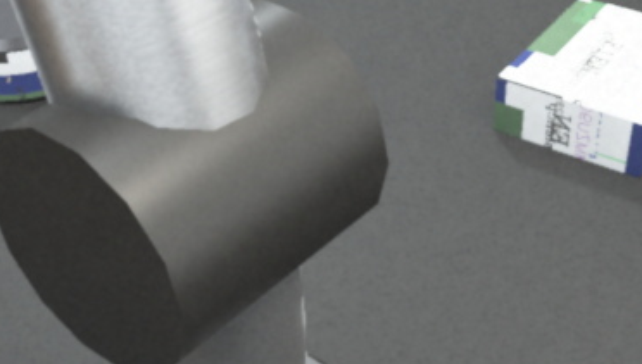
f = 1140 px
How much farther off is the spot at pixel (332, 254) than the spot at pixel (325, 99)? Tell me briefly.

Just about 186 millimeters.

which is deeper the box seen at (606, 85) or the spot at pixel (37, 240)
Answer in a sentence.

The box seen at (606, 85) is deeper.

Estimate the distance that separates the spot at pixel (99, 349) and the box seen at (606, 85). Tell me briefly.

Around 292 millimeters.

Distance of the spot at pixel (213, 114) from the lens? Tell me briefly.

250 millimeters from the camera.

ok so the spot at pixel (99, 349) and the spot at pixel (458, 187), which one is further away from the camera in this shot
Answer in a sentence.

My answer is the spot at pixel (458, 187).

